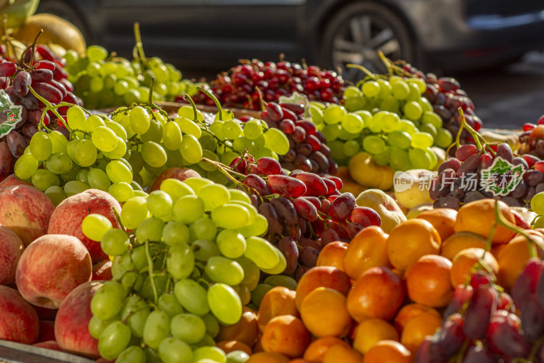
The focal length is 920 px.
**Give me the depth of the green grape at pixel (224, 303). Answer in a sentence.**
The z-distance from the camera to the green grape at pixel (224, 303) is 70.2 cm.

**From the camera, how far is the dark purple grape at pixel (479, 312)? Answer in a sentence.**
The dark purple grape at pixel (479, 312) sits 61.1 cm from the camera.

**How far does point (391, 295) lie from the point of view of this shot? Answer in a sentence.**
The distance between the camera and point (391, 295) comes out to 69.2 cm.

**I want to know how far the grape stem at pixel (151, 272) is from the camera. Answer in a sentence.**
The z-distance from the camera to the grape stem at pixel (151, 272) is 70.8 cm.

**I'd like to know the distance between the grape stem at pixel (151, 272) and the peach at pixel (52, 269). Answer in a sentence.**
Between the grape stem at pixel (151, 272) and the peach at pixel (52, 269), the distance is 11.9 cm.

**What's the depth of the peach at pixel (52, 269) in this frame? Answer in a sentence.**
The z-distance from the camera to the peach at pixel (52, 269) is 78.2 cm.

